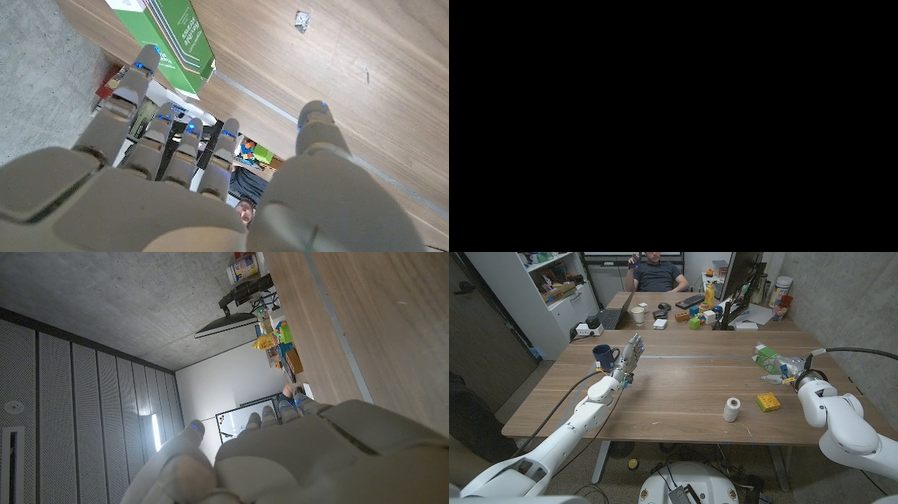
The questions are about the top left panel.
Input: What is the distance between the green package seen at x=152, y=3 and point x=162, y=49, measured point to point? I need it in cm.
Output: 6.0cm.
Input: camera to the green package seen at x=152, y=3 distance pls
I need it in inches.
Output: 10.3in.
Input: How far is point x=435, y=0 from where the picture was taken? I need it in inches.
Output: 7.5in.
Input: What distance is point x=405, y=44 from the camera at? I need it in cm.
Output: 23.2cm.
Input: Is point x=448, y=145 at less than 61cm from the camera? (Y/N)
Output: Y.
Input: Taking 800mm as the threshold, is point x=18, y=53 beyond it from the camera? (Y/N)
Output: N.
